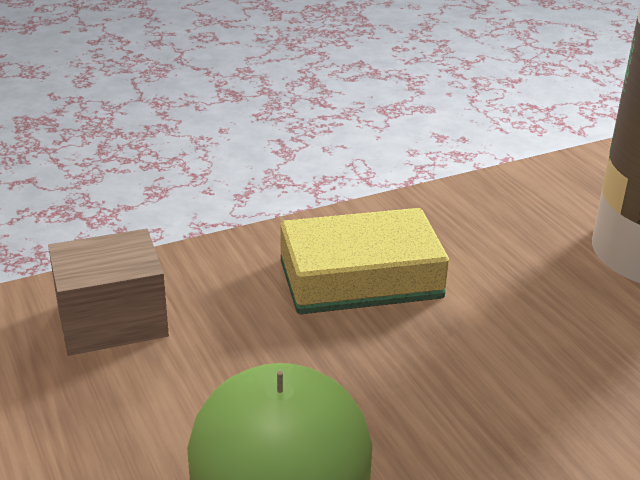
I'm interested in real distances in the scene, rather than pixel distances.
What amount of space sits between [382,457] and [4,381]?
20.8 centimetres

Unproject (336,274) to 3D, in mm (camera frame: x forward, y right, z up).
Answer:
(577, 10, -20)

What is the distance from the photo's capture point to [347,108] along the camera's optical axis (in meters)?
2.559

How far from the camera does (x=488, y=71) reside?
9.087 ft

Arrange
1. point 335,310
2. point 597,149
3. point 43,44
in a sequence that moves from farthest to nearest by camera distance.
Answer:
point 43,44, point 597,149, point 335,310

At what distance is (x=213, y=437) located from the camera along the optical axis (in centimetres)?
41.6

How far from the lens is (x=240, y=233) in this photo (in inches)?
26.02

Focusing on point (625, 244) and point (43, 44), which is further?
point (43, 44)

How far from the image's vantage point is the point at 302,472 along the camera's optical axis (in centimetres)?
40.3

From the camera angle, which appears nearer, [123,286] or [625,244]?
[123,286]

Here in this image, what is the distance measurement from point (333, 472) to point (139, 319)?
188 millimetres

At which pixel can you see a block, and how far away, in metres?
(109, 291), 0.540 metres

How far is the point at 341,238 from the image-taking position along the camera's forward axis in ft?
1.979

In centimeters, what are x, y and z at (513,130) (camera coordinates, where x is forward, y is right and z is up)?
(247.4, 48.1, 27.2)

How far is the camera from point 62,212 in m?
2.116

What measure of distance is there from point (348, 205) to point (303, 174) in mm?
1584

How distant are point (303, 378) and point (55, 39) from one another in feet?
8.738

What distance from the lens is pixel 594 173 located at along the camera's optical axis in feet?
2.420
